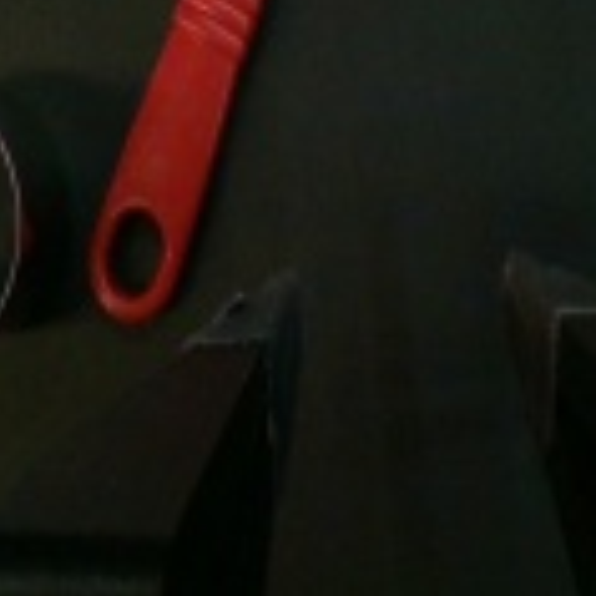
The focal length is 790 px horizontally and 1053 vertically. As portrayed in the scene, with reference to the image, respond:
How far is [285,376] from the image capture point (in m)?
0.141

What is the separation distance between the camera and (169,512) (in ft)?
0.269

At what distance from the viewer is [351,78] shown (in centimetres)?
21.7

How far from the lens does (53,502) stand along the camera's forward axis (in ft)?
0.277

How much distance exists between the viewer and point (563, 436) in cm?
11.9

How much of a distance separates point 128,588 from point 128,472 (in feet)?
0.051

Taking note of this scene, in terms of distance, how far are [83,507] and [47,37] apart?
0.169m

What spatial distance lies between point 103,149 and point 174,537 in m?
0.163

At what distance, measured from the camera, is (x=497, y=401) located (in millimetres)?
219

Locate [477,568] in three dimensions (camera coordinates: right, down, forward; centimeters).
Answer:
(5.1, 5.7, 22.3)

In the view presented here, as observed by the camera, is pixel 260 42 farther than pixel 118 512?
Yes

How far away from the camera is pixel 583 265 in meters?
0.213

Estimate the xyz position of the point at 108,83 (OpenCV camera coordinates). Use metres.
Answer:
(-0.054, -0.046, 0.226)

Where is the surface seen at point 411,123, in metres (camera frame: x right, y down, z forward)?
(0.032, -0.036, 0.216)

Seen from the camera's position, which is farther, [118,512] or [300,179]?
[300,179]

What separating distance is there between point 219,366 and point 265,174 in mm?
117

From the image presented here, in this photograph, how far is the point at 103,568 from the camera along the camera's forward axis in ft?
0.248

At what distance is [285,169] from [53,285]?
0.071m

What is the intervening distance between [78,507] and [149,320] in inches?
5.57

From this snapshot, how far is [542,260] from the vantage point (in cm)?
21.5
